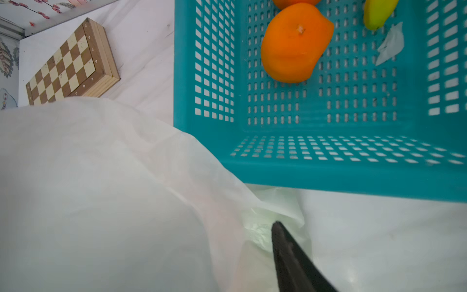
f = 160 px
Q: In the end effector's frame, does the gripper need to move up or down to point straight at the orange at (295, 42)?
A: up
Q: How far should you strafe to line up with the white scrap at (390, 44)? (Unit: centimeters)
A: 17.7 centimeters to the right
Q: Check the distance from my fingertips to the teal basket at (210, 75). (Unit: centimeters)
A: 14.5 centimeters
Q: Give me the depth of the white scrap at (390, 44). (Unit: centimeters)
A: 17.4 centimeters
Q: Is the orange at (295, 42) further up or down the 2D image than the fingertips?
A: up
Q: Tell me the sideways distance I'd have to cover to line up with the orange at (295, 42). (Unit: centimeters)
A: 7.2 centimeters to the right
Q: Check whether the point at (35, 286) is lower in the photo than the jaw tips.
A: yes
